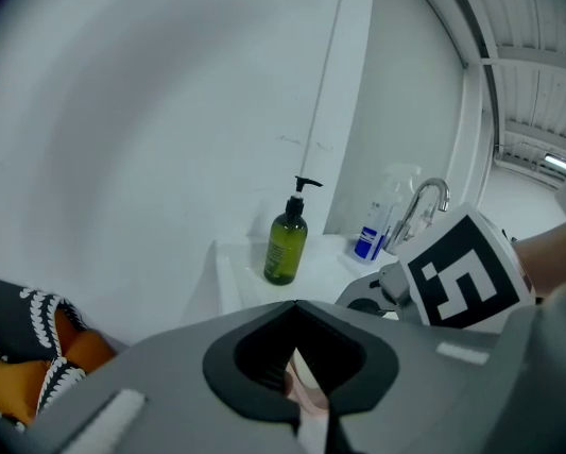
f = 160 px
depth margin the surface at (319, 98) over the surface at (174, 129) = 5.1 centimetres.
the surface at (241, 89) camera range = 20.1 centimetres.
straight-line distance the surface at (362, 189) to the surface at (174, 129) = 64.8 centimetres.
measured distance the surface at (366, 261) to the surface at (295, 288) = 19.8 centimetres.
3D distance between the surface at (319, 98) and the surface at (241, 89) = 14.0 centimetres.
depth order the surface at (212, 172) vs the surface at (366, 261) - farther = The surface at (366, 261).
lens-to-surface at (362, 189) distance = 61.1 centimetres.
